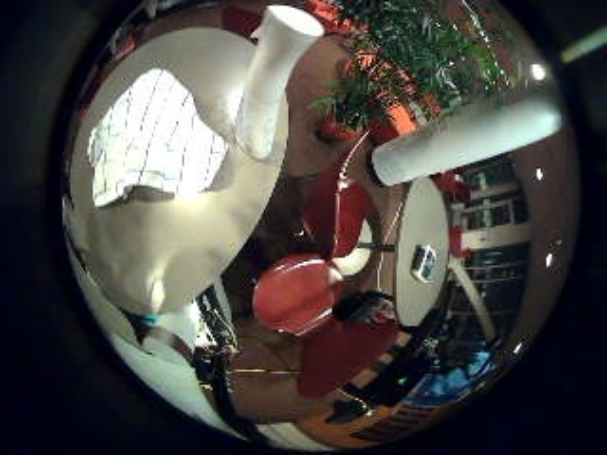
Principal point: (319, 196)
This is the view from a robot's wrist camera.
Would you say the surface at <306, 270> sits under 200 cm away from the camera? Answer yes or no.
Yes.
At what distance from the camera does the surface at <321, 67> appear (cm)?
From the viewpoint of this photo, the surface at <321, 67> is 188.2 cm away.
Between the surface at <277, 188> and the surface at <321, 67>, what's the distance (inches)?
The distance of the surface at <277, 188> from the surface at <321, 67> is about 84.3 in.
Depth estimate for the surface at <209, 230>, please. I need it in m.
The surface at <209, 230> sits 0.222 m from the camera.
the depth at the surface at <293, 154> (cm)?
From where the picture was taken, the surface at <293, 154> is about 128.1 cm away.
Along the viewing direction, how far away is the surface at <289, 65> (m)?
From the lens, the surface at <289, 65> is about 0.119 m away.
